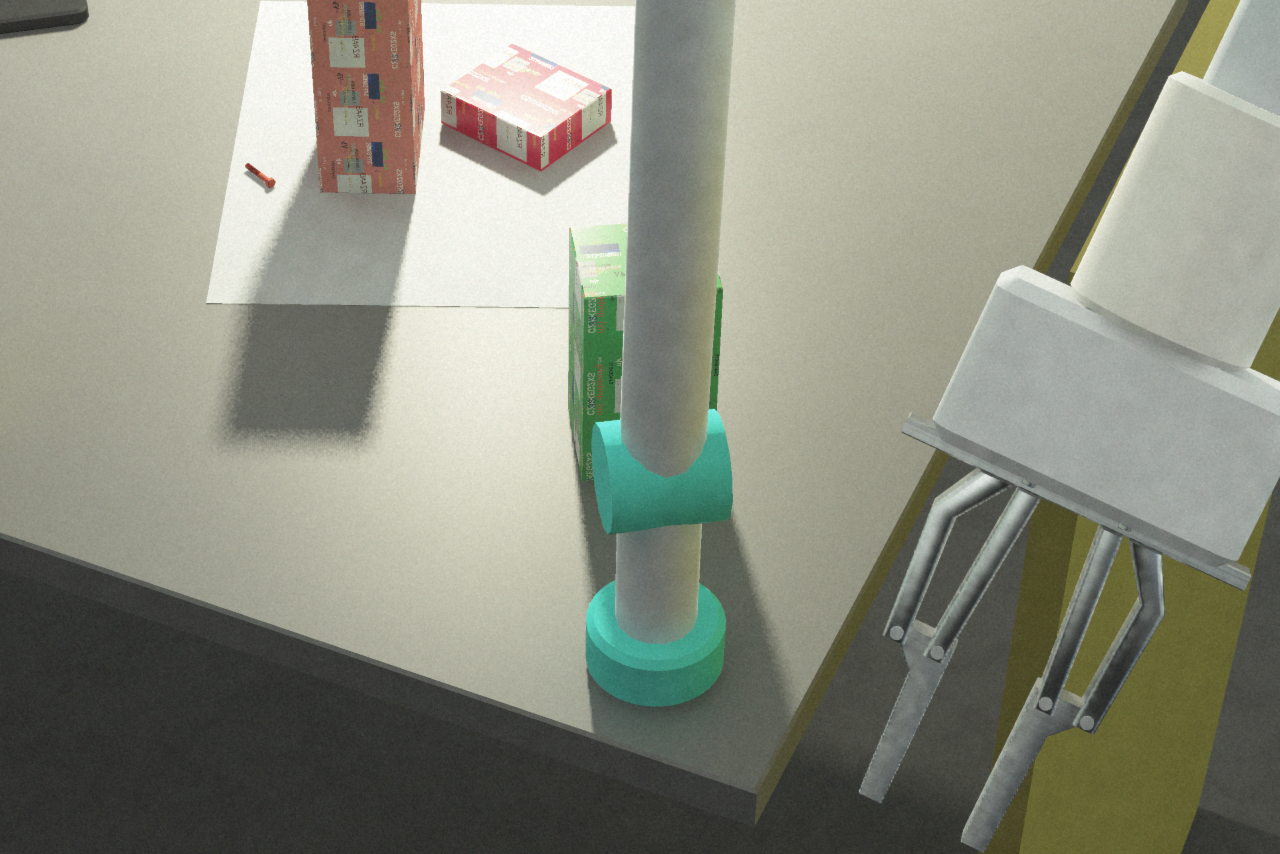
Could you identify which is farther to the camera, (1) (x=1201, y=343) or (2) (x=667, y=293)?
(2) (x=667, y=293)

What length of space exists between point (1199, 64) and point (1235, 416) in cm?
39.2

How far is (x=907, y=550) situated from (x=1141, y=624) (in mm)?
1897

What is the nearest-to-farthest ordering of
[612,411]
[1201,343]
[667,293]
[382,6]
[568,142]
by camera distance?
[1201,343] → [667,293] → [612,411] → [382,6] → [568,142]

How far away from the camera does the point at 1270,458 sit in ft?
2.852

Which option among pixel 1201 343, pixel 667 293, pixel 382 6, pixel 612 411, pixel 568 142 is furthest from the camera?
pixel 568 142

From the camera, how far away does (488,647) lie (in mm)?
1473

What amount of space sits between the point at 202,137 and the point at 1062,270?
5.053ft

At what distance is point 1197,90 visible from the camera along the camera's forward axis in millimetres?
859

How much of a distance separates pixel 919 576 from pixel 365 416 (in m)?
0.748

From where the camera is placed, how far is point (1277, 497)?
286.7 centimetres

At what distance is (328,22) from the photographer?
66.58 inches

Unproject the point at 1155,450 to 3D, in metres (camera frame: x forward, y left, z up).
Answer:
(0.875, -0.165, -0.008)

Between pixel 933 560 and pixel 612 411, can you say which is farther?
pixel 612 411

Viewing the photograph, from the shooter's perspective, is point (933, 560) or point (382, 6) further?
point (382, 6)

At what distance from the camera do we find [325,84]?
5.647 feet

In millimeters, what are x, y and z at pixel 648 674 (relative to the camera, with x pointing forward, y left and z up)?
(1422, -4, -129)

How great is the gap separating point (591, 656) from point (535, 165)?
46.2cm

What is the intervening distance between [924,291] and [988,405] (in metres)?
0.838

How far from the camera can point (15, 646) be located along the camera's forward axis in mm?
2665

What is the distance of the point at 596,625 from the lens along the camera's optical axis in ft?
4.718

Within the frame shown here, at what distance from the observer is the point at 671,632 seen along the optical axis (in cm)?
142.6

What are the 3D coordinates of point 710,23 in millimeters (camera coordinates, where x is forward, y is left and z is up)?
(1165, -30, 172)
